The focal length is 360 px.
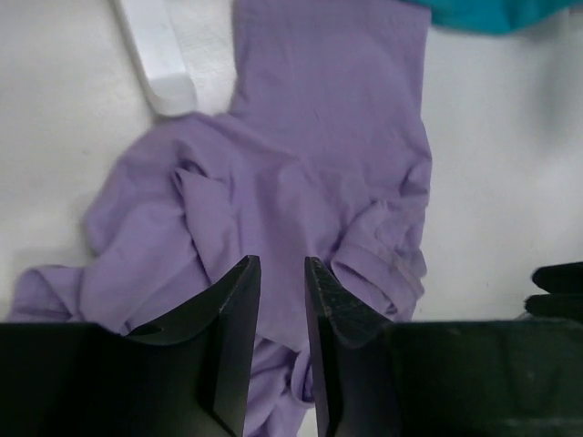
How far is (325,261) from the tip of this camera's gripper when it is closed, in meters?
0.120

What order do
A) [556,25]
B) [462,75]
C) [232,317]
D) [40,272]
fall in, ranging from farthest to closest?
1. [556,25]
2. [462,75]
3. [40,272]
4. [232,317]

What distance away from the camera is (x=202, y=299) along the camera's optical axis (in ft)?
0.315

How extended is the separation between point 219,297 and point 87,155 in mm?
202

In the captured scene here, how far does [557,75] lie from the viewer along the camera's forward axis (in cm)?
43.8

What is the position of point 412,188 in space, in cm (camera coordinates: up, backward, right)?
(3.4, -33.9, 11.2)

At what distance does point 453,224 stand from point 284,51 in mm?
256

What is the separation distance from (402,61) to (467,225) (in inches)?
7.70

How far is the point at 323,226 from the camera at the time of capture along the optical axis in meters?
0.280

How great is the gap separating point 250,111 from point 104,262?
0.155 metres

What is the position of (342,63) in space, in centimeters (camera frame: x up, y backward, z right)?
(14.2, -31.4, 4.3)

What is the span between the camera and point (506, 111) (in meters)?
0.407

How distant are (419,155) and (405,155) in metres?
0.014

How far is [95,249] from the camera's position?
23.6 cm

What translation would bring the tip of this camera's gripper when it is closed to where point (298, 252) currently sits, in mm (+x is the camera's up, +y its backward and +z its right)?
(-5, -115, 9)

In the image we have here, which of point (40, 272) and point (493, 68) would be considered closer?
point (40, 272)

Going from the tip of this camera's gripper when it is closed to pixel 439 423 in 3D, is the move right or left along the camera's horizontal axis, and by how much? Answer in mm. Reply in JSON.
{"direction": "right", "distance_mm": 18}

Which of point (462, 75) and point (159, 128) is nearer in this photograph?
point (159, 128)

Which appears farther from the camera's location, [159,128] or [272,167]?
[272,167]

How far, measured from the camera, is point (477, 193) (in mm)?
406

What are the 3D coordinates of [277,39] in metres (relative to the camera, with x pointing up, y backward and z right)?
(0.149, -0.287, -0.014)

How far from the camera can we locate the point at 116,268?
9.24 inches

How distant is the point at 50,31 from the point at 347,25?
22.6cm

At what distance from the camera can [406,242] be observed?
0.359 m

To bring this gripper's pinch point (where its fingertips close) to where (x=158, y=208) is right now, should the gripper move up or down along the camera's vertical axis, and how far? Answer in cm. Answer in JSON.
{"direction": "up", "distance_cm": 2.7}

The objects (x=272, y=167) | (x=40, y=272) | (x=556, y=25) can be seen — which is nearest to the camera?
(x=40, y=272)

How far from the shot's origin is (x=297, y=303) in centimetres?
26.0
